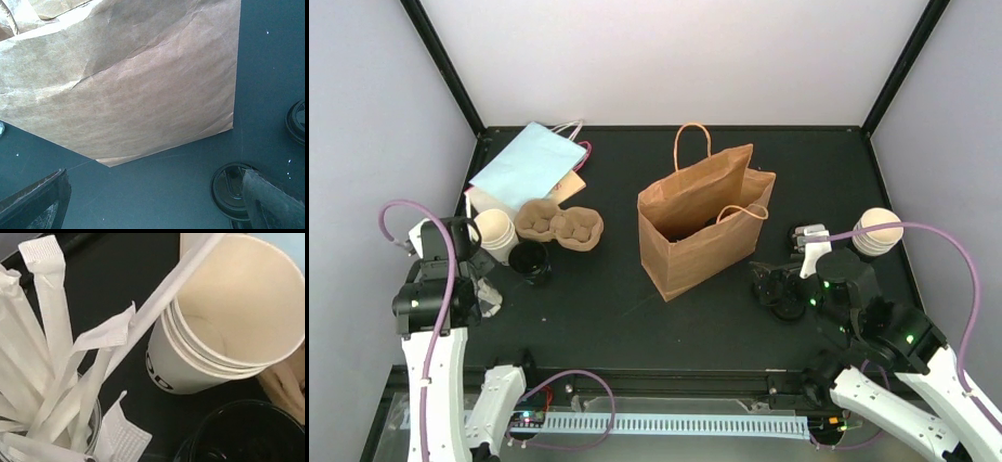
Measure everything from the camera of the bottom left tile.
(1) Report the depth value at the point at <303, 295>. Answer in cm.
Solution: 26.3 cm.
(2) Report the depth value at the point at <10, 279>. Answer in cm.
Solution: 14.0 cm.
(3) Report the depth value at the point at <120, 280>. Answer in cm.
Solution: 40.1 cm.
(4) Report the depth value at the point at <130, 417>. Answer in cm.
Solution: 35.5 cm.
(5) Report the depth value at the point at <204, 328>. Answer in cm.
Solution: 35.3 cm.
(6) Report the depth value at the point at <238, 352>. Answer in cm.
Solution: 33.1 cm.
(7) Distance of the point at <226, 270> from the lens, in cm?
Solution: 29.4 cm.
